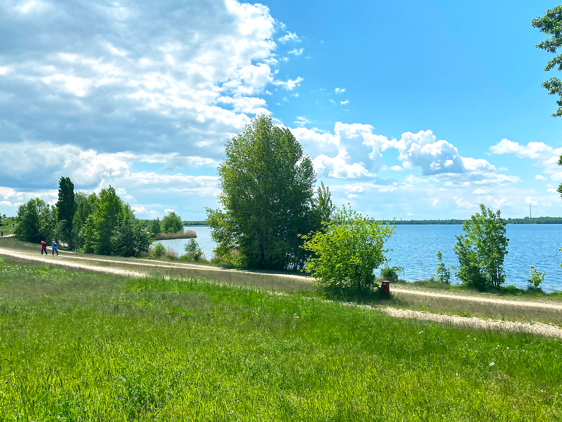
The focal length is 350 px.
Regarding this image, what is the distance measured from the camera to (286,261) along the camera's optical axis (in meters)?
37.8

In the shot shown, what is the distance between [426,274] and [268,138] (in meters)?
25.1

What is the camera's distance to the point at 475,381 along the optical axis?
21.6ft

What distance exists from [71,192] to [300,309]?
74.9 meters

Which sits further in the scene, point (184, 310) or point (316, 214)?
point (316, 214)

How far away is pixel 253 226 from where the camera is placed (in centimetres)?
3715

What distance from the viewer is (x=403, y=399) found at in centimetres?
542

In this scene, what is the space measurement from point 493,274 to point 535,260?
124 ft

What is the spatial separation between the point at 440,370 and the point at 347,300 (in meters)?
11.9

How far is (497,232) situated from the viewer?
28676 mm

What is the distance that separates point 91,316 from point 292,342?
609cm

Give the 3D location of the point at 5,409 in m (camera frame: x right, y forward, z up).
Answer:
(-3.62, 4.72, -2.61)

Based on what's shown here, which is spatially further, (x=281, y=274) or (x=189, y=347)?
(x=281, y=274)

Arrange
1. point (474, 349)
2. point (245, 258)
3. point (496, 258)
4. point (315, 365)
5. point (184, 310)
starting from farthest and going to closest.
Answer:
point (245, 258) → point (496, 258) → point (184, 310) → point (474, 349) → point (315, 365)

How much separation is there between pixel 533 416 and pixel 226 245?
3524 centimetres

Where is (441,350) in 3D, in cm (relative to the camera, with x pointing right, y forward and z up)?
(403, 883, -350)

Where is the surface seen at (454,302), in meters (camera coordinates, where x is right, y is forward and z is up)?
(9.07, 18.32, -4.76)

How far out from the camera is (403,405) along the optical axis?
5187mm

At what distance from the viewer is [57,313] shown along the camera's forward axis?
1056 centimetres

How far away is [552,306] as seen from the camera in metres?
18.7

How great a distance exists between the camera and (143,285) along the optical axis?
1875 cm

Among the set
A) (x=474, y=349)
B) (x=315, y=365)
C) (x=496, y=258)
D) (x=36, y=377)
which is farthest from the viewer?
(x=496, y=258)

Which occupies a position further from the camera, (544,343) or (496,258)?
(496,258)
